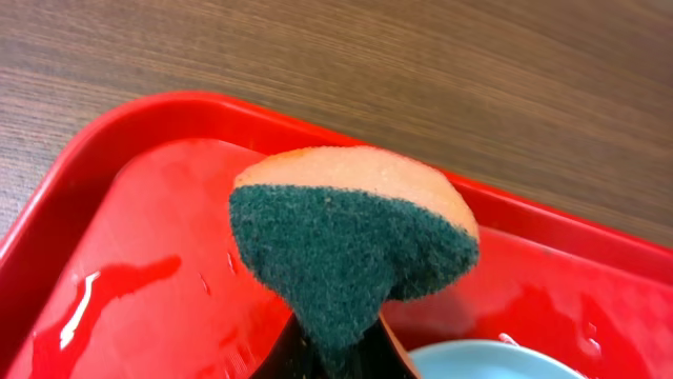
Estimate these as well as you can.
How much further from the lens than the spot at pixel [577, 337] is the spot at pixel [618, 41]? Answer in a sentence.
=> The spot at pixel [618, 41] is farther from the camera than the spot at pixel [577, 337] by 119 mm.
How much further from the lens than the spot at pixel [164, 74] is the spot at pixel [480, 138]? Answer in a sentence.
=> The spot at pixel [480, 138] is farther from the camera than the spot at pixel [164, 74] by 37 mm.
How far does the camera sit from the spot at pixel [381, 138]? Answer in a sentence.
=> The estimated depth of the spot at pixel [381, 138] from the camera is 184 mm.
Where along the depth axis is the spot at pixel [548, 328], counting from the camera? Answer in a sentence.
=> From where the picture was taken, the spot at pixel [548, 328] is about 163 mm away.
the depth at the spot at pixel [338, 98]? Answer in a sentence.
=> The image puts the spot at pixel [338, 98] at a depth of 187 mm.
